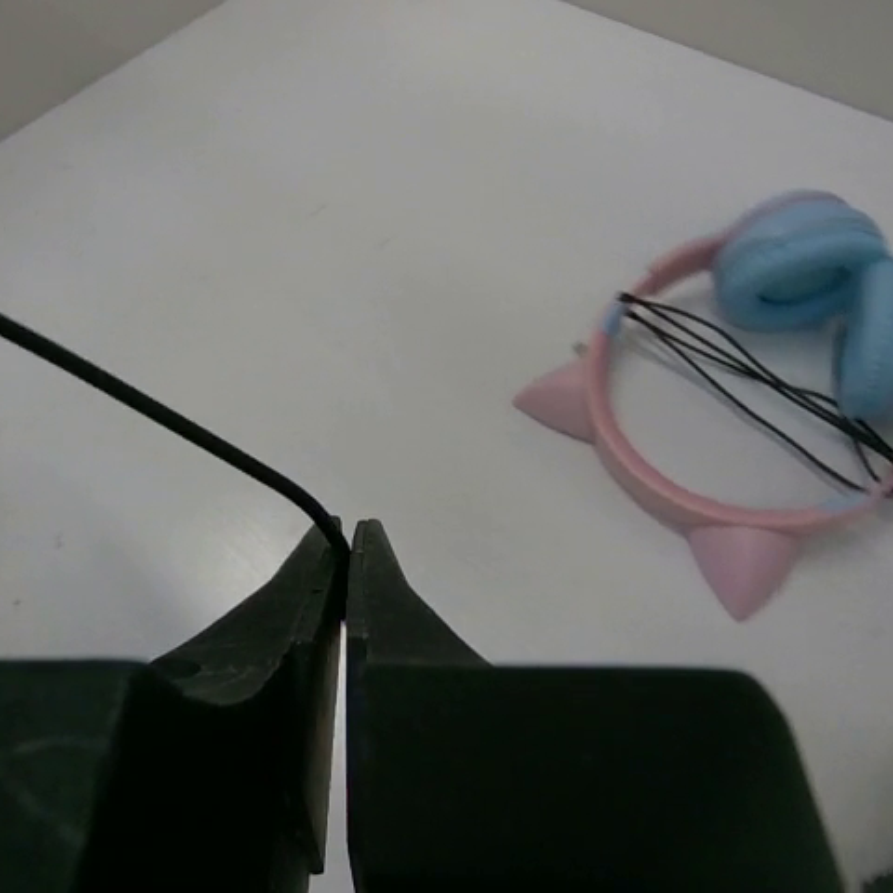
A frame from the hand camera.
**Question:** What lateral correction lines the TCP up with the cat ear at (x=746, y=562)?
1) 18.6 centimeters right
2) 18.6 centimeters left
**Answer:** 1

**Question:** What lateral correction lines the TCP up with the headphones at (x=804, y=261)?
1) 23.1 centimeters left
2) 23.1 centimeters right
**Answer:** 2

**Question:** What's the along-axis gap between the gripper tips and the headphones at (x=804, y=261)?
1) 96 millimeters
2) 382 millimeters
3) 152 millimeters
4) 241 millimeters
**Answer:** 4

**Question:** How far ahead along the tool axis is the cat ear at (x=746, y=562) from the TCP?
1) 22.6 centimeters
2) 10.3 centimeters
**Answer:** 2

